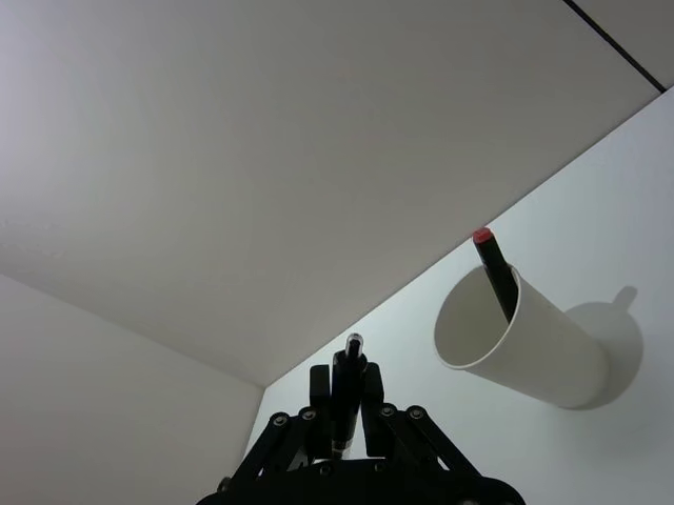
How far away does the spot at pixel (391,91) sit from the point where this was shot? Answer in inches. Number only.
17.6
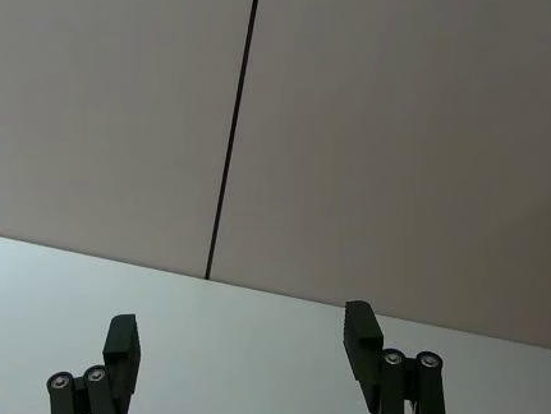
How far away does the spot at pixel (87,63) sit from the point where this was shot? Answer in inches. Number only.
16.3
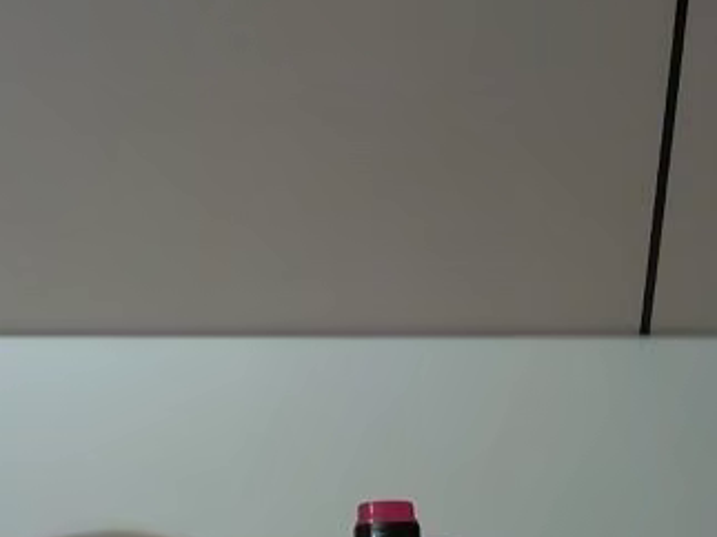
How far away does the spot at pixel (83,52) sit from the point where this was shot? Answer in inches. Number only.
14.3
